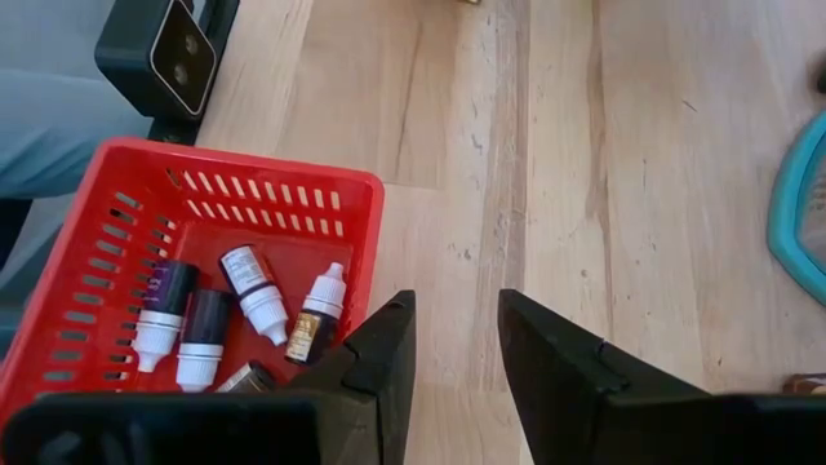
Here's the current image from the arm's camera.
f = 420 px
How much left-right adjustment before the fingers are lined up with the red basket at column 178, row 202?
My estimate is 4.8 in to the left.

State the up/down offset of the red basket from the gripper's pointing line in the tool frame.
About 0.1 in up.

